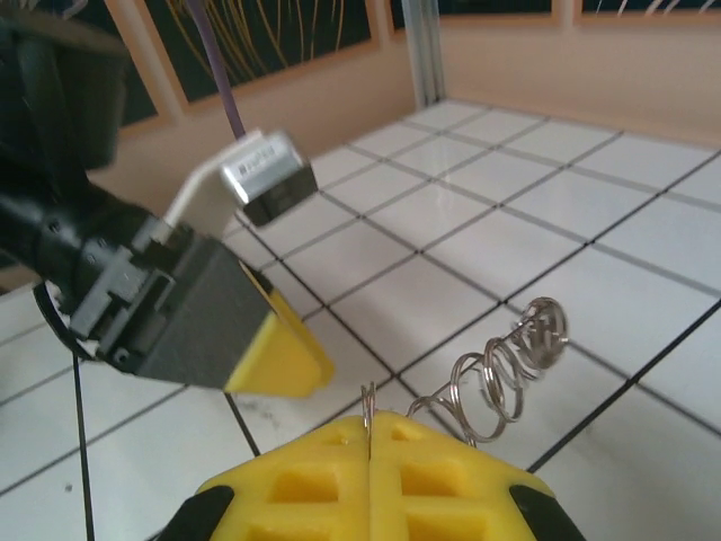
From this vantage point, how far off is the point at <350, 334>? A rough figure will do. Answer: The depth is 13 in.
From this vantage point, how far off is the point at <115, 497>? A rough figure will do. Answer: The depth is 11 in.
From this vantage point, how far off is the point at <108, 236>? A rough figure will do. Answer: The depth is 8 in.
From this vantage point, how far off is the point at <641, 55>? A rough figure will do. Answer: The depth is 19 in.
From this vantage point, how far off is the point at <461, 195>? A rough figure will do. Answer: The depth is 19 in.
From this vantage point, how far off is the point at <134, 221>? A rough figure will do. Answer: The depth is 9 in.
